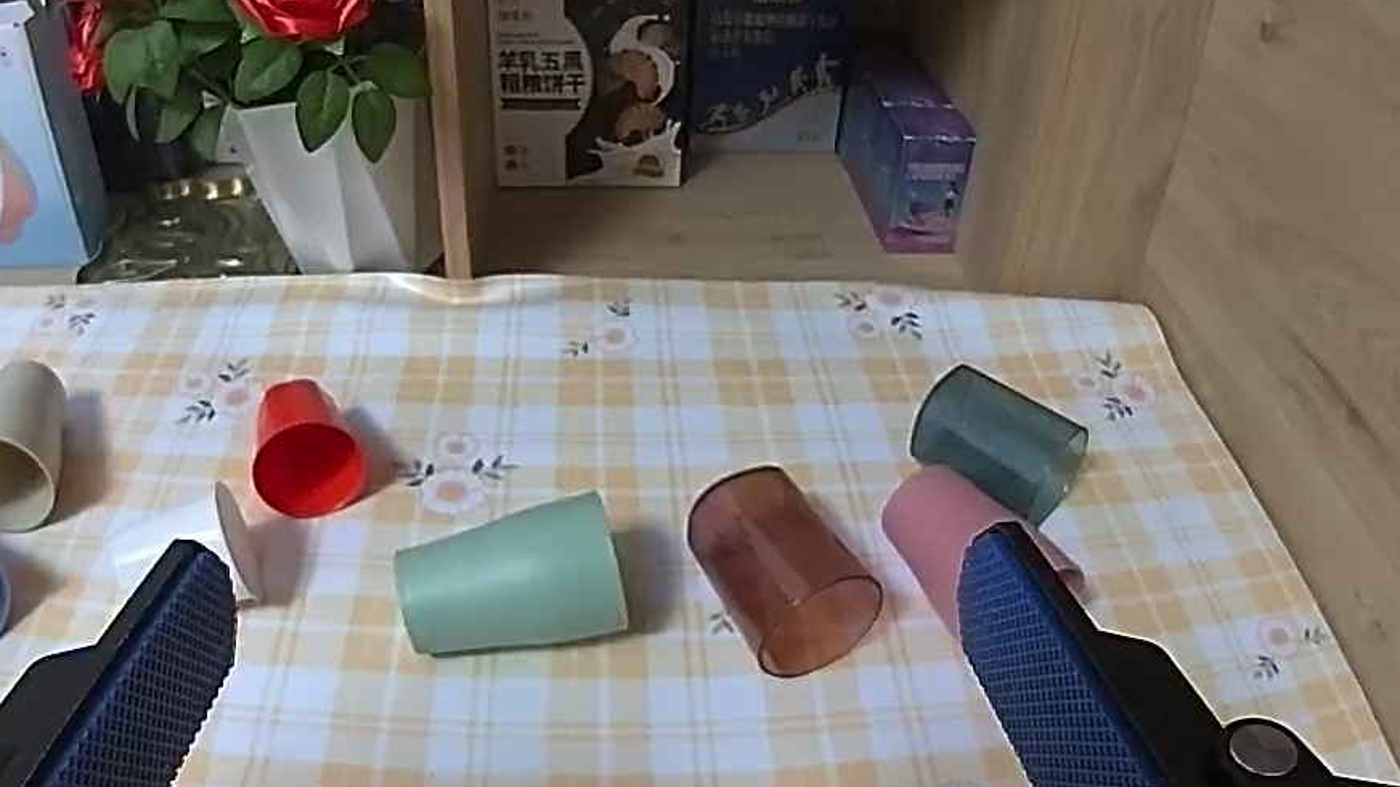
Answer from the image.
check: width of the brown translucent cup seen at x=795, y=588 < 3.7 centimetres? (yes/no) No.
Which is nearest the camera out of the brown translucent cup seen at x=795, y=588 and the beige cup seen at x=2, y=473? The brown translucent cup.
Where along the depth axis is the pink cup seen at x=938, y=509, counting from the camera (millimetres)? Around 486 millimetres.
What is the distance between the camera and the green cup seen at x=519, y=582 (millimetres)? Around 449 millimetres.
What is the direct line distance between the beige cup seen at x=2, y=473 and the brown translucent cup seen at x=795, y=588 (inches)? Around 19 inches.
